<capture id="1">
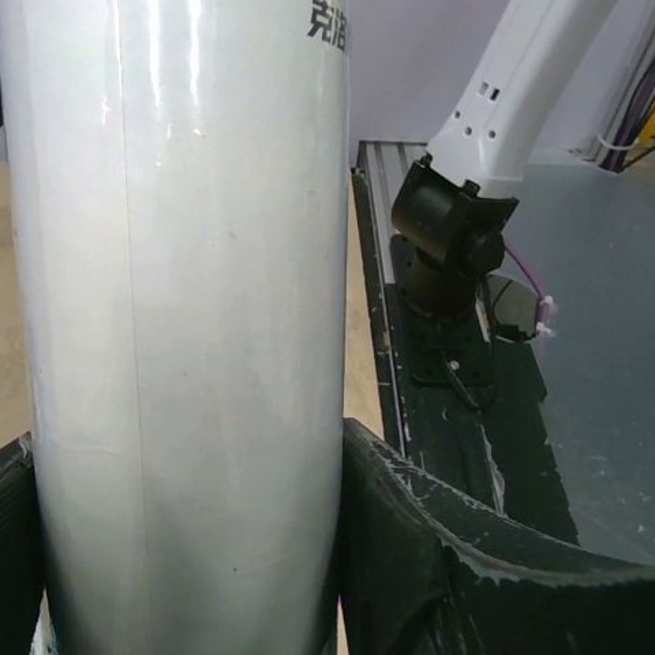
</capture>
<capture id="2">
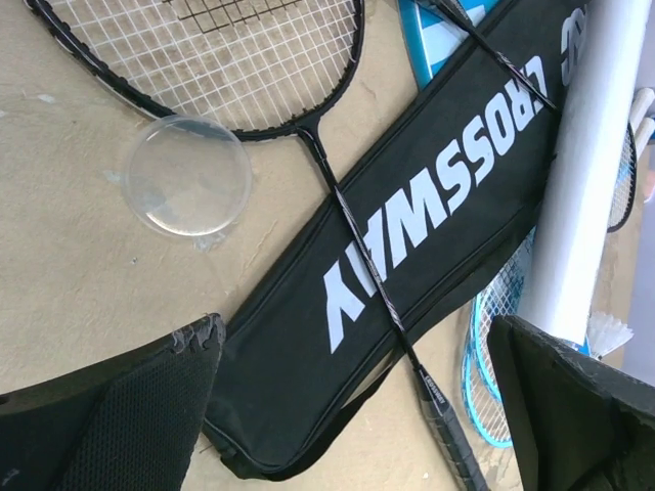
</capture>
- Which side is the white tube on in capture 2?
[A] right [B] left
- [A]
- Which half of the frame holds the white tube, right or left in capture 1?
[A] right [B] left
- [B]
